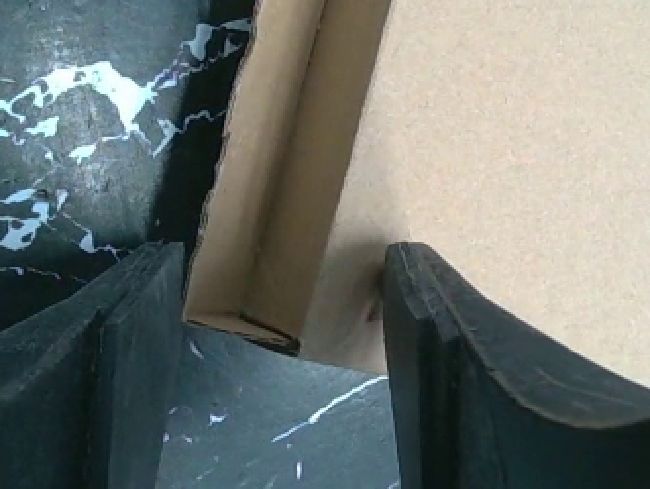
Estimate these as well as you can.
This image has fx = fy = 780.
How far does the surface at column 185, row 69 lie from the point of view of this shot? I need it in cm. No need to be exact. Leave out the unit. 16
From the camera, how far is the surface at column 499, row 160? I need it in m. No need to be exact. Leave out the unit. 0.16
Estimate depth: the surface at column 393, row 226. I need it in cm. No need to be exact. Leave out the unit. 15
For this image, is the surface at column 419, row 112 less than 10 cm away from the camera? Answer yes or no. No
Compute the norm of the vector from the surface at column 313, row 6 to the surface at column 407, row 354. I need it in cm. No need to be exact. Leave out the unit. 8
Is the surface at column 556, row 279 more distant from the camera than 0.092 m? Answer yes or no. Yes
